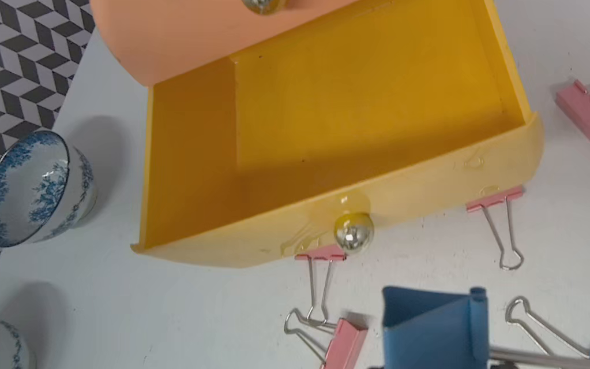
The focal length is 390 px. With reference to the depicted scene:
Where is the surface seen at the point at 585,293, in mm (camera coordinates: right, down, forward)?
(219, 80, 253)

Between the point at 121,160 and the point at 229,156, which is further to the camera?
the point at 121,160

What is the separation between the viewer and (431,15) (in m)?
0.261

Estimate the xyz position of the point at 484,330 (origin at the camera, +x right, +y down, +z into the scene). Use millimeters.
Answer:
(40, 29, 77)

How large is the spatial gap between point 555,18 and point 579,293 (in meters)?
0.239

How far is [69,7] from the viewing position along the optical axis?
0.687 meters

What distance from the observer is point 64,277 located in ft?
1.730

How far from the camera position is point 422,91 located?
0.251m

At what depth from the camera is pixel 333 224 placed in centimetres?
23.1

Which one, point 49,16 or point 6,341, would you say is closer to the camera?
point 6,341

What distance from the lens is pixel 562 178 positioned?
0.278m

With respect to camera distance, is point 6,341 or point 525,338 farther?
point 6,341

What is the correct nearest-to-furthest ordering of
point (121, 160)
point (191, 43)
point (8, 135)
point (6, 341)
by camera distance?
point (191, 43) < point (6, 341) < point (121, 160) < point (8, 135)

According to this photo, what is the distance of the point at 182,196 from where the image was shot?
11.00 inches

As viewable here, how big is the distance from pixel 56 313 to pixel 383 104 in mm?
432

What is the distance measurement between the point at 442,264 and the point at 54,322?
1.387 ft

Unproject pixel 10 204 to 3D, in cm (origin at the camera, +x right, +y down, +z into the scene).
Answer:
(-30.4, 1.7, 55.1)

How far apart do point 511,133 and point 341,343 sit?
0.240 metres

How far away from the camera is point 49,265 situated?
54.6cm

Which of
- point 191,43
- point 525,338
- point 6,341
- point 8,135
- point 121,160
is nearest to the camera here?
point 191,43

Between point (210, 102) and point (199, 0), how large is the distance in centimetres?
10.3

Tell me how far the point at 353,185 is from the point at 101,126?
0.470 meters

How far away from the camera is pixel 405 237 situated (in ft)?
1.095
